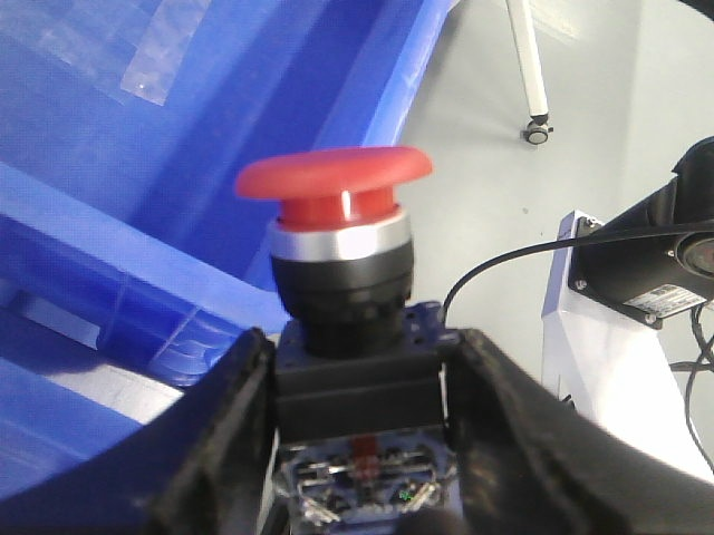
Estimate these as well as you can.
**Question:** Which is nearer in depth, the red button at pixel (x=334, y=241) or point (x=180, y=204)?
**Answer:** That would be the red button at pixel (x=334, y=241).

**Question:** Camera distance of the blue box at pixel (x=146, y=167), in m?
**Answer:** 0.342m from the camera.

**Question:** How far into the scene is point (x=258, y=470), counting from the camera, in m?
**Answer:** The depth is 0.096m.

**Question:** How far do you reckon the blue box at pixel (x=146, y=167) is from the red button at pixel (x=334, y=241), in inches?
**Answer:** My estimate is 11.0in.

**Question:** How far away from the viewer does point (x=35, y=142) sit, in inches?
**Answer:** That's 12.3in.

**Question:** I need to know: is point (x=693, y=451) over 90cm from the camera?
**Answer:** No

